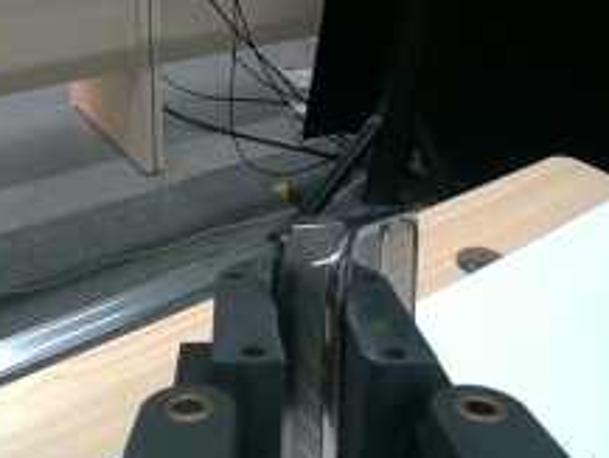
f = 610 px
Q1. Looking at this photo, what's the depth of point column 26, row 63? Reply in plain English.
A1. The range from the camera to point column 26, row 63 is 142.6cm.

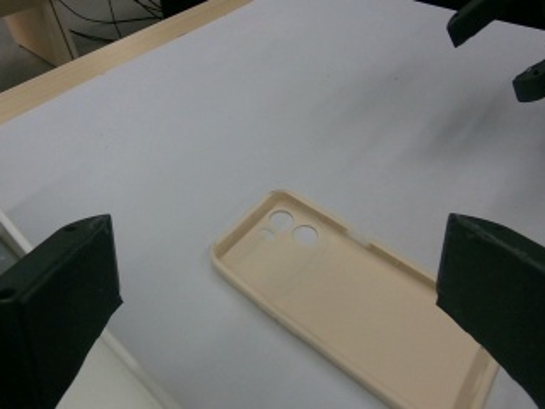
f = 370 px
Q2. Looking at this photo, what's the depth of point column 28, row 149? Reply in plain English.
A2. The range from the camera to point column 28, row 149 is 31.3cm.

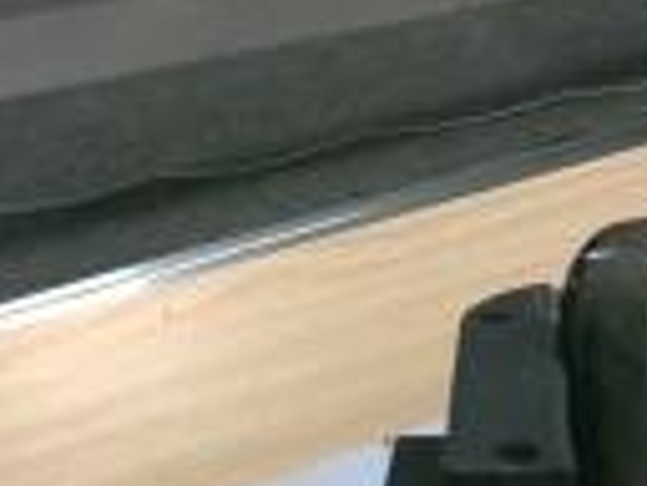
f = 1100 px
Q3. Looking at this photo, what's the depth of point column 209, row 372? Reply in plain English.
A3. The range from the camera to point column 209, row 372 is 32.9cm.

